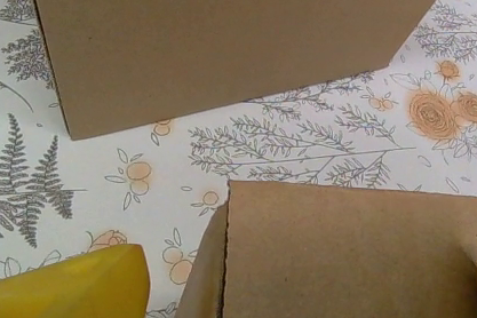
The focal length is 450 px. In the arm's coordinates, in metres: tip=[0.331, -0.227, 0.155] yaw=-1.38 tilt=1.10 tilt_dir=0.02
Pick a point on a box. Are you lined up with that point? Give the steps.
Box: pixel (355, 283)
Going straight down, the gripper lands at: (309, 262)
Gap right in the picture: about 0.007 m
Gap up in the picture: about -0.005 m
Picture right, in the arm's axes = (cos(yaw), sin(yaw)) = (cos(-1.38), sin(-1.38)) = (0.190, -0.982)
Picture up, in the arm's axes = (-sin(yaw), cos(yaw)) = (0.982, 0.190)
Move = gap right * picture right + gap up * picture up = 0.007 * (0.190, -0.982) + (-0.005) * (0.982, 0.190) = (-0.004, -0.008) m
New position = tip + move = (0.331, -0.227) + (-0.004, -0.008) = (0.327, -0.235) m
Distance to move = sqrt((-0.004)^2 + (-0.008)^2) = 0.009 m
Lined up (within 0.02 m)? 0.009 < 0.02, so yes
